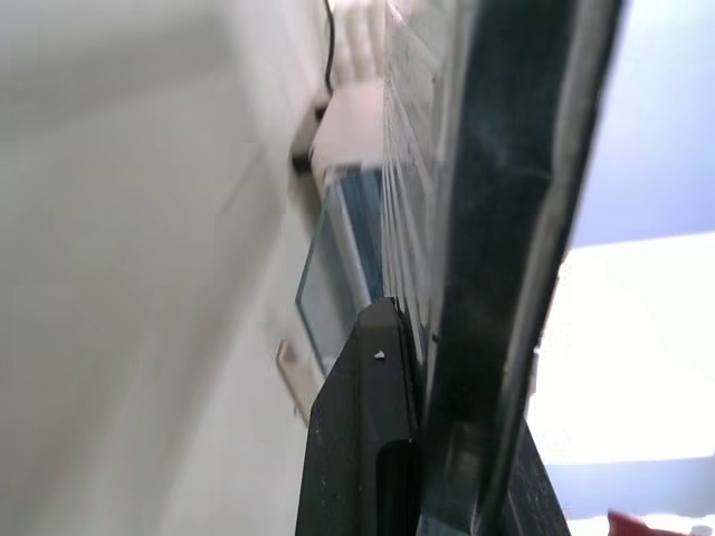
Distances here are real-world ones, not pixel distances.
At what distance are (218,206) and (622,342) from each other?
87.6 centimetres

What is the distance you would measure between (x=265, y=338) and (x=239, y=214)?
0.073 metres

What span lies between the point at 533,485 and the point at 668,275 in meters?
0.923

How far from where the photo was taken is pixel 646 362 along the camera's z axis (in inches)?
33.81

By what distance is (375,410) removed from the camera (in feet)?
0.214

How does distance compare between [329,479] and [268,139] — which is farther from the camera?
[268,139]

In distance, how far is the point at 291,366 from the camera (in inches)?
11.45

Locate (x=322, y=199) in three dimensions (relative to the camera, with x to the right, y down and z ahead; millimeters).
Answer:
(-28, -57, 357)

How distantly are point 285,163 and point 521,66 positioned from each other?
32.1 cm

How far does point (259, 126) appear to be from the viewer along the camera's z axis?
29.8 cm

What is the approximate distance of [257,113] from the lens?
29.7cm

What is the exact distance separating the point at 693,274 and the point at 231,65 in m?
0.886

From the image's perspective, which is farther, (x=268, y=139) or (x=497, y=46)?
(x=268, y=139)

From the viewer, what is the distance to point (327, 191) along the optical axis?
13.80 inches

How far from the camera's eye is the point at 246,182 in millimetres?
263

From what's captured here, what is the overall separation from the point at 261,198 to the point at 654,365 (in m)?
0.898

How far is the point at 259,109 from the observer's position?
0.303 meters

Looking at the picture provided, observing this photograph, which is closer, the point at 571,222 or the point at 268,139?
the point at 571,222

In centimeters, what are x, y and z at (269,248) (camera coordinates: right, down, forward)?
(-5.6, -1.4, 28.6)

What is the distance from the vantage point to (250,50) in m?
0.299

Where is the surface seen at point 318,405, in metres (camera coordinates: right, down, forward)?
(-0.006, 0.021, 0.068)
